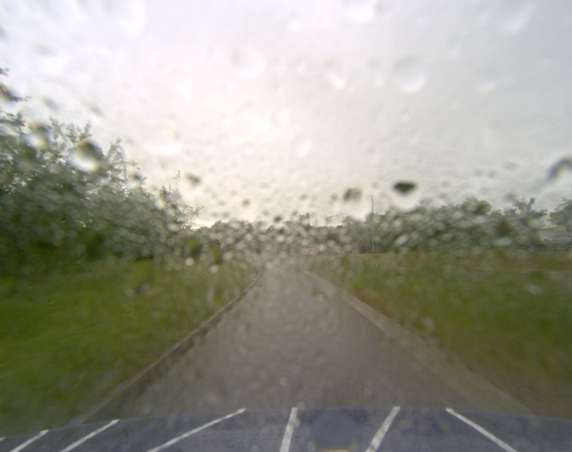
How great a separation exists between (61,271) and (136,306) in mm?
9446

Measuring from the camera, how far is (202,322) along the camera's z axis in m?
6.72

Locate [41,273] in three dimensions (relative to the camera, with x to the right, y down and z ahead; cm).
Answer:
(-962, 191, 1209)

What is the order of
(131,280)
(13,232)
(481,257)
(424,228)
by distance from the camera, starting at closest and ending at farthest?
(131,280) → (13,232) → (481,257) → (424,228)

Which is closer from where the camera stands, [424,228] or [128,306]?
[128,306]

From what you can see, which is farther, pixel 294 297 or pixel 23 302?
pixel 294 297

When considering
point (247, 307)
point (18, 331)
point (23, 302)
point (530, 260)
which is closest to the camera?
point (18, 331)

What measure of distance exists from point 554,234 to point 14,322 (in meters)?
32.8

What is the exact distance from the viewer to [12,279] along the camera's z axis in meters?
10.6

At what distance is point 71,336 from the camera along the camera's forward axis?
411 centimetres

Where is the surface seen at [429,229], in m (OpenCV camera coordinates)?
(19.67, 0.52, 40.54)

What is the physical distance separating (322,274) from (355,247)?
46.9m

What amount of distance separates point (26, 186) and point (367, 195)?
32.2 m

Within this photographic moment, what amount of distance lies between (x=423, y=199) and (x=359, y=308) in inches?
2942

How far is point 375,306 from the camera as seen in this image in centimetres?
740

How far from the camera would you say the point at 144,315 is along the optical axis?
5672 mm

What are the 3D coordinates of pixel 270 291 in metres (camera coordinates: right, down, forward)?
(-0.64, 2.99, 13.44)

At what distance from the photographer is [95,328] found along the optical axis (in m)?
4.65

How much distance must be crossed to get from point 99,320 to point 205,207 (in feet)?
65.3

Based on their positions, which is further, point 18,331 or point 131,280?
point 131,280

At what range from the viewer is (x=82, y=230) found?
44.3 ft

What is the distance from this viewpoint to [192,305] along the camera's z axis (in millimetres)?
6930

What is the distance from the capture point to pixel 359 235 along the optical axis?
201ft
